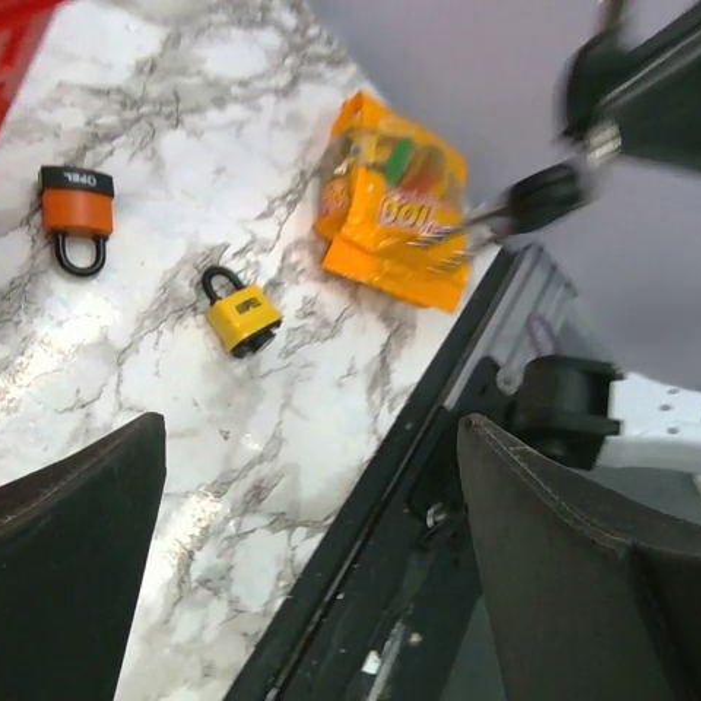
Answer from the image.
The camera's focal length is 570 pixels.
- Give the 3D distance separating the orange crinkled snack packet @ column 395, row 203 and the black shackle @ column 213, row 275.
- about 175 millimetres
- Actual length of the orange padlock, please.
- about 72 millimetres
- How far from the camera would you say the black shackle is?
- about 429 millimetres
